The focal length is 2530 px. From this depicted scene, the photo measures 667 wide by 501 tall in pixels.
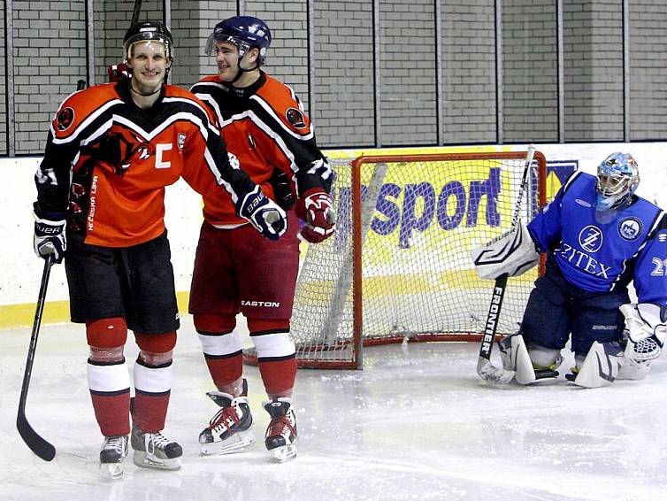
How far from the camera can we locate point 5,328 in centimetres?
1391

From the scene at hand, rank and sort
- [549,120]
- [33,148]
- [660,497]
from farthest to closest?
[549,120] > [33,148] > [660,497]

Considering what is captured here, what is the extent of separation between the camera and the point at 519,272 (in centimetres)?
1098

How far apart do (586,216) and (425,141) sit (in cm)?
1372

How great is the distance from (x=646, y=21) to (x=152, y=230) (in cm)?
1674

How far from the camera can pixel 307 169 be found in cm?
811

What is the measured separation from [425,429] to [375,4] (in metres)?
9.15

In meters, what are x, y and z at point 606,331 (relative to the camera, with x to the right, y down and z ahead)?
(1.14, 0.34, 10.54)

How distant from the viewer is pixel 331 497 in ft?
23.6

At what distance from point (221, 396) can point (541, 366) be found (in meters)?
2.57

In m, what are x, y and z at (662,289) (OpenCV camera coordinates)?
(1.35, 0.16, 10.37)

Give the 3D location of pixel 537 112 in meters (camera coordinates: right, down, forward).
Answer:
(1.98, -1.33, 24.48)

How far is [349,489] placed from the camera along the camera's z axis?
24.2ft

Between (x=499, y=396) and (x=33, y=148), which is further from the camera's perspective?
(x=33, y=148)

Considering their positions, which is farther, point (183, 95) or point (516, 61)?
point (516, 61)

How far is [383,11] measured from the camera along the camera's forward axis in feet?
77.1

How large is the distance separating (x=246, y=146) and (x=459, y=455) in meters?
1.22

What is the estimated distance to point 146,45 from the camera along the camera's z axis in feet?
24.3

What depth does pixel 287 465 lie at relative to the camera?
7950mm

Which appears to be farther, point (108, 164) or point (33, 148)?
point (33, 148)

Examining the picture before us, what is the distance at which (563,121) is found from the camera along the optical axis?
63.2 feet

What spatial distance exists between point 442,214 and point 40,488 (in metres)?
7.13

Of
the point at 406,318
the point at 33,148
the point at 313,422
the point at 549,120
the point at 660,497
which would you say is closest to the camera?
the point at 660,497
